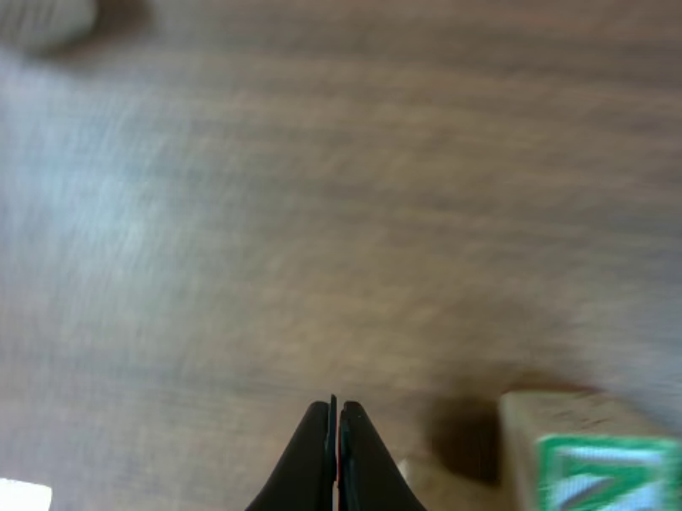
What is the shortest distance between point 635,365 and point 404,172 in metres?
0.084

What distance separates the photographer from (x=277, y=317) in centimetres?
13.6

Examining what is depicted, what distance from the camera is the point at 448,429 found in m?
0.133

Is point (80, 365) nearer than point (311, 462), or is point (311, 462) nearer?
point (311, 462)

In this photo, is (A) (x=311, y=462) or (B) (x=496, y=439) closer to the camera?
(A) (x=311, y=462)

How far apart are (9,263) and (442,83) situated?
0.143 metres

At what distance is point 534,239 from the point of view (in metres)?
0.129

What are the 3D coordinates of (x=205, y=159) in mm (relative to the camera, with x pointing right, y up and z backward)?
(-40, 28, -136)

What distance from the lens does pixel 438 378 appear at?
0.132 metres

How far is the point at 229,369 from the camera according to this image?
137 mm

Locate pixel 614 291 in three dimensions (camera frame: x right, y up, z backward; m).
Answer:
(0.076, -0.010, -0.128)

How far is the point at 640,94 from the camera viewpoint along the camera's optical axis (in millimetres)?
126

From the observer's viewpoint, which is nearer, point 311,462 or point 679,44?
point 311,462

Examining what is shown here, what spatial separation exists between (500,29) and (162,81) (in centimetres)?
9.9

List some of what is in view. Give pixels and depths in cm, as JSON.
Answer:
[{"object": "green-print cube", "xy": [591, 457], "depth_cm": 10.0}]

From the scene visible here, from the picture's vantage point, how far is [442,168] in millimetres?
131

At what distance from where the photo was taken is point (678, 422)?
12.7 centimetres

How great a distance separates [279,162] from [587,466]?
108mm
